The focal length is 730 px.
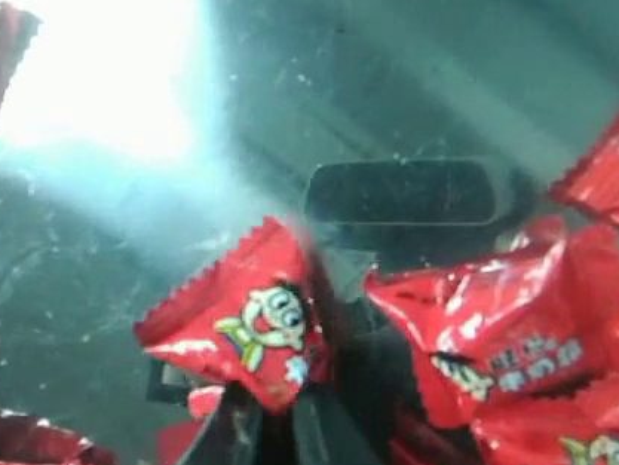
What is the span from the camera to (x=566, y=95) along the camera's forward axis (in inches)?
4.87

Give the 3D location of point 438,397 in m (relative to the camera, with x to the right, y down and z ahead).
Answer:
(0.021, 0.026, 0.118)

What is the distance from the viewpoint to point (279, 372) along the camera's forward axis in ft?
0.352

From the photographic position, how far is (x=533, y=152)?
0.125 meters

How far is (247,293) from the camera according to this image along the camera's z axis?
0.367 ft

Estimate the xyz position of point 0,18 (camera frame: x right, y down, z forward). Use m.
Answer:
(-0.057, -0.039, 0.135)

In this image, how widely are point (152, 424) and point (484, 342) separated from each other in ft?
0.216

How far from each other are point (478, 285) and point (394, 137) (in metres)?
0.031

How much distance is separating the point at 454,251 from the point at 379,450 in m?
0.036

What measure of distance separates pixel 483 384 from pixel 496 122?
4.4 cm

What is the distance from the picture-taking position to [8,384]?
0.143 m

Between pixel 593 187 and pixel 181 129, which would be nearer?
pixel 593 187

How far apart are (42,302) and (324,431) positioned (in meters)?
0.070

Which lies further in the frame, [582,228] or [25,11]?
[25,11]

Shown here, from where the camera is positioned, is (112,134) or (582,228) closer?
(582,228)

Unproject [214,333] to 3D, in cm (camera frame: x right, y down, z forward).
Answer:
(-1.5, 1.5, 11.1)

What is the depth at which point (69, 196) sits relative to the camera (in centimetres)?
13.9

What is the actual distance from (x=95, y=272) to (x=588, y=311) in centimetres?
8.7

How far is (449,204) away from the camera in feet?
0.419

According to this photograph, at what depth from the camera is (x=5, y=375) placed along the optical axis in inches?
5.64

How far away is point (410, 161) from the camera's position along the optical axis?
129mm
